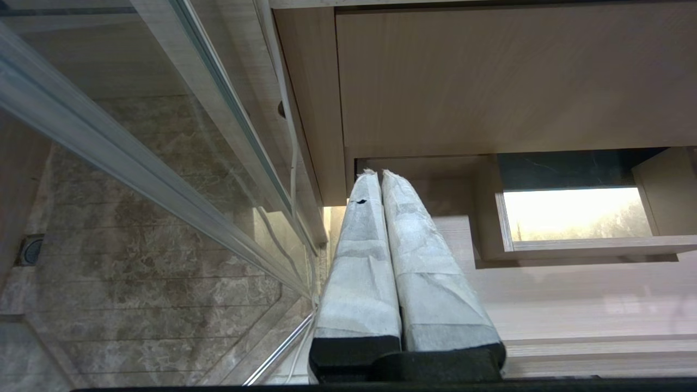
From this vantage point, how far off is the point at x=28, y=368?
a. 88.3 centimeters
b. 57.2 centimeters
b

Distance of the point at x=538, y=319 from the lens?
a. 45.9 centimeters
b. 176.5 centimeters
c. 23.4 centimeters
d. 90.0 centimeters
a

Where along the depth axis is the point at x=66, y=219, counting from the camera?
a. 38.8 centimeters
b. 108.4 centimeters
c. 64.8 centimeters
d. 23.2 centimeters
c

